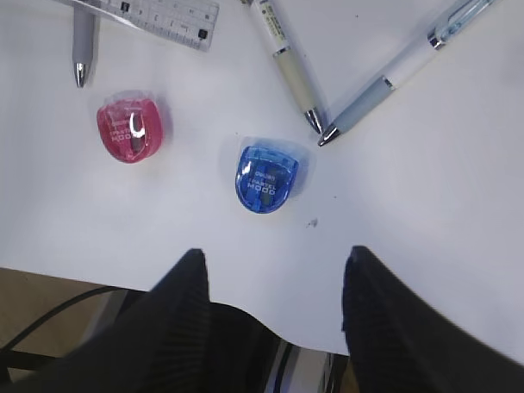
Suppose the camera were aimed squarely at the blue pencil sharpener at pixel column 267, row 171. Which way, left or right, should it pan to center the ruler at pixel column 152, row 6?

left

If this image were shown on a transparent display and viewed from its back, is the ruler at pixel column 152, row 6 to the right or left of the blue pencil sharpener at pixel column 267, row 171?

right

